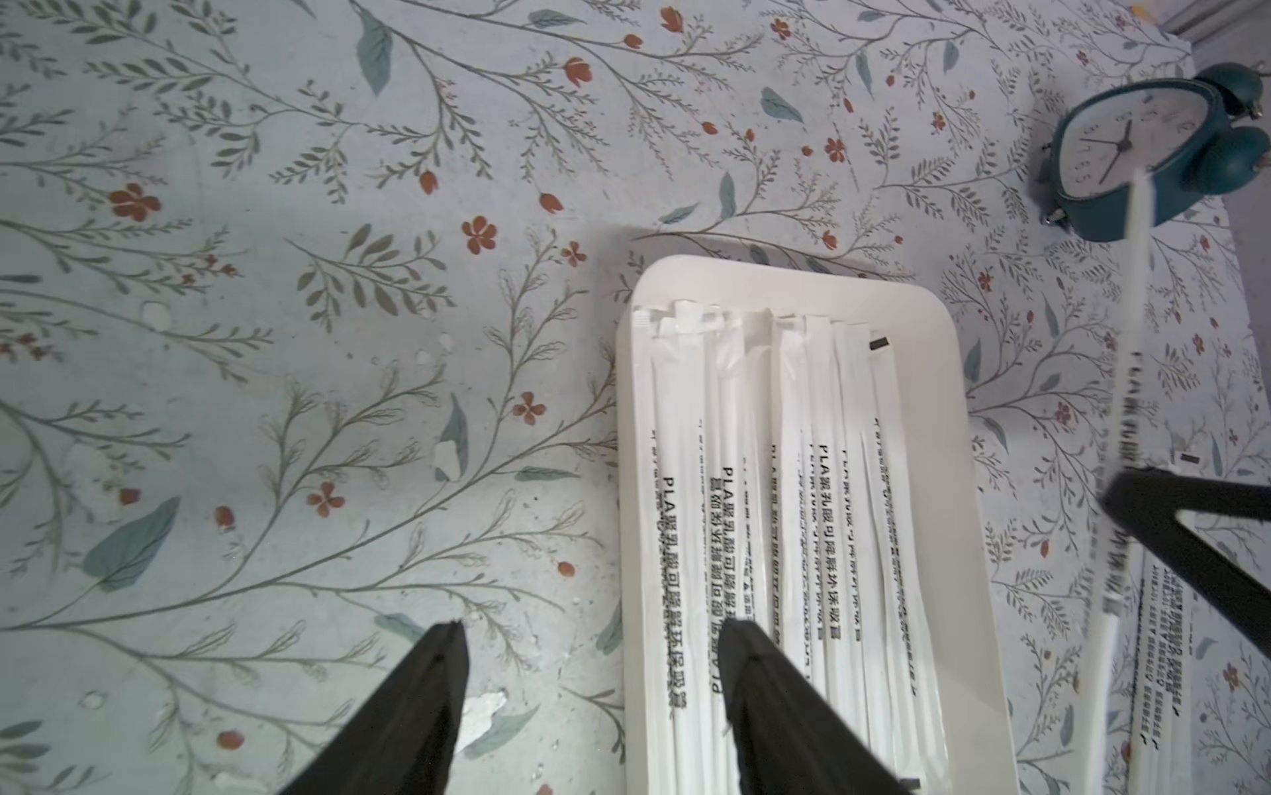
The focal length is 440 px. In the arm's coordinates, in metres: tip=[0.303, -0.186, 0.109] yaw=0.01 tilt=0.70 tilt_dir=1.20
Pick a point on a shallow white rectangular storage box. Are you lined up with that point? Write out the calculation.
Shallow white rectangular storage box: pixel (902, 310)
Where the gripper would land if it went straight down: (538, 561)
Offset right in the picture ≈ 0.188 m
Offset up in the picture ≈ 0.115 m
Picture right, in the arm's axes = (cos(yaw), sin(yaw)) = (cos(0.01), sin(0.01)) = (1.000, 0.010)
Picture up, in the arm's axes = (-sin(yaw), cos(yaw)) = (-0.010, 1.000)
Move = offset right × picture right + offset up × picture up = 0.188 × (1.000, 0.010) + 0.115 × (-0.010, 1.000) = (0.187, 0.117) m
New position = tip + move = (0.303, -0.186) + (0.187, 0.117) = (0.490, -0.069) m
Length of the move = √(0.187² + 0.117²) = 0.221 m
Lined up (within 0.02 m)? 0.221 ≥ 0.02, so no
